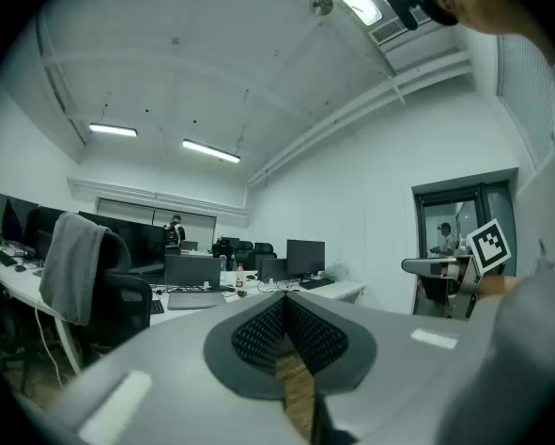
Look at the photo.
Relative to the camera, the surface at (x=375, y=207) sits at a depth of 56 in.
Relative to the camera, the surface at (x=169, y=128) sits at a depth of 89 in.
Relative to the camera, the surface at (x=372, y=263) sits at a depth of 54 in.
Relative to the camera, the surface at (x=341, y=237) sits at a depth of 70 in.
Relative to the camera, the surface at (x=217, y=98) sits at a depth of 74 in.
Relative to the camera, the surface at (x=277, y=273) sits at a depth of 56 in.
